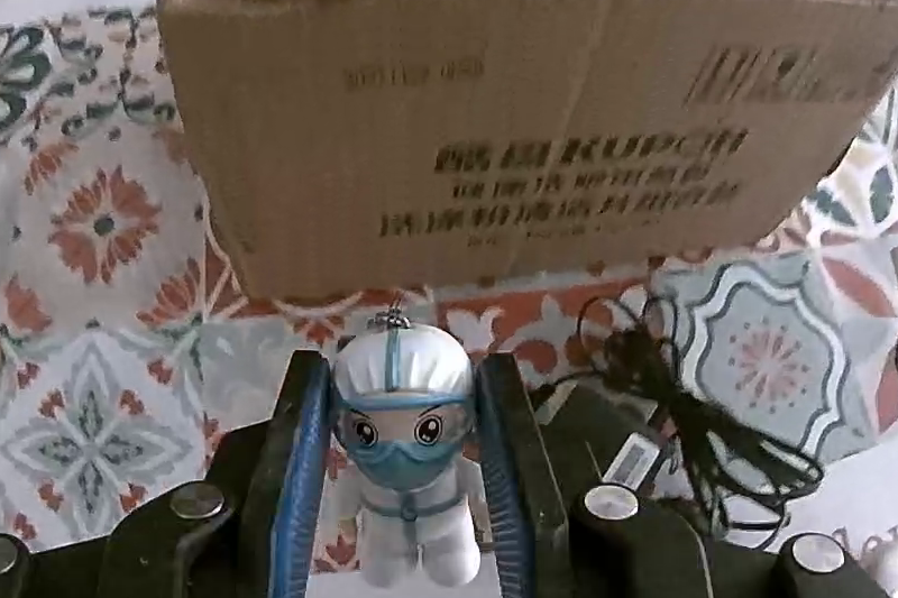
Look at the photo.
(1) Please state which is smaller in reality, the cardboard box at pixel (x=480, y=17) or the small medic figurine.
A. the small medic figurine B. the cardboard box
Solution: A.
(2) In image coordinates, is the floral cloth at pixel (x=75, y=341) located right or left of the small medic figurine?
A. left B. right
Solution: A.
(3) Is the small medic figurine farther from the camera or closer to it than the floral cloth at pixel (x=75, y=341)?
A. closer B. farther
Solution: A.
